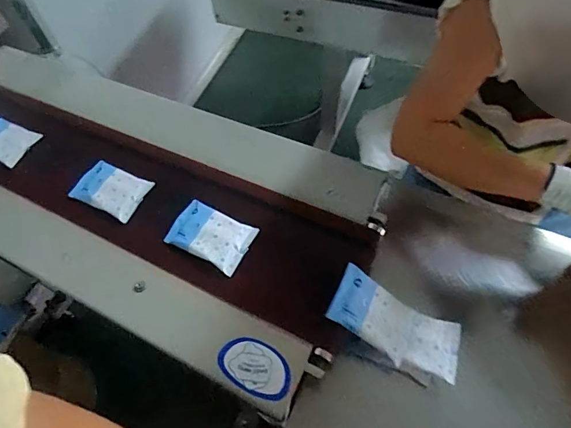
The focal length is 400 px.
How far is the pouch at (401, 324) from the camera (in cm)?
57.9
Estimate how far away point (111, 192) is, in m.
0.717
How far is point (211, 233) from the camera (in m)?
0.645
